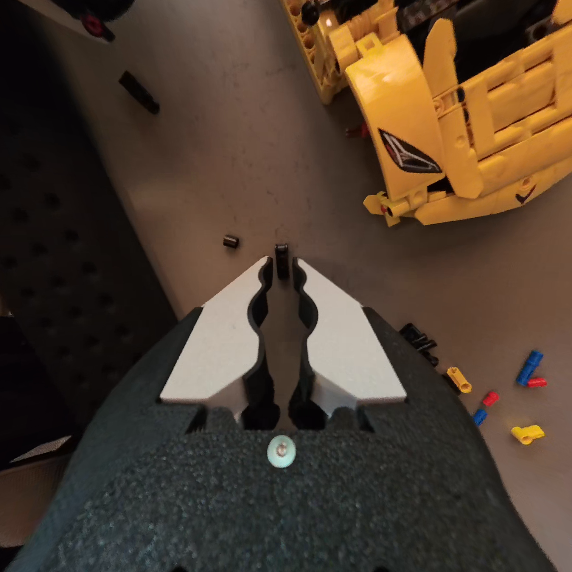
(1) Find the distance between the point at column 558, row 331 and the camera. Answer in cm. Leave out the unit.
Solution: 15.4
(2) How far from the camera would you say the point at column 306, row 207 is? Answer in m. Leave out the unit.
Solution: 0.150
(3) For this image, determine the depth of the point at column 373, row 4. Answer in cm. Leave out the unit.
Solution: 9.5
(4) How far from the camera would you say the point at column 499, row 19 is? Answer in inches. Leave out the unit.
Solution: 3.6
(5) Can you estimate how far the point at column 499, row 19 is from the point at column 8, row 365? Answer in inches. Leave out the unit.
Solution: 12.5
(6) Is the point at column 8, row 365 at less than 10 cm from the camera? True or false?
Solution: false
